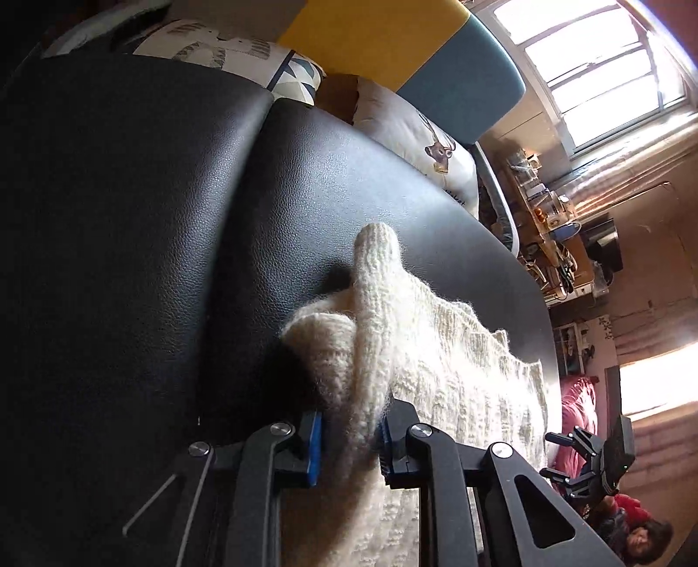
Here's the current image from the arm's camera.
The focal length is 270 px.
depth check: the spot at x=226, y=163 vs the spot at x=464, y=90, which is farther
The spot at x=464, y=90 lies farther out.
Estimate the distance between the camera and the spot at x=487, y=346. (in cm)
Looks like 29.0 cm.
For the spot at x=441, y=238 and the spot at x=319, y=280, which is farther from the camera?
I think the spot at x=441, y=238.
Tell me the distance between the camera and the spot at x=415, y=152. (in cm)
The depth is 60.6 cm.
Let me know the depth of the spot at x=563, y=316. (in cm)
About 215.8 cm.
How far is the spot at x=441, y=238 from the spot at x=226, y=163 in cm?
About 27.4 cm.
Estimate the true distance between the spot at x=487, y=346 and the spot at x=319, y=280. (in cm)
22.3 cm
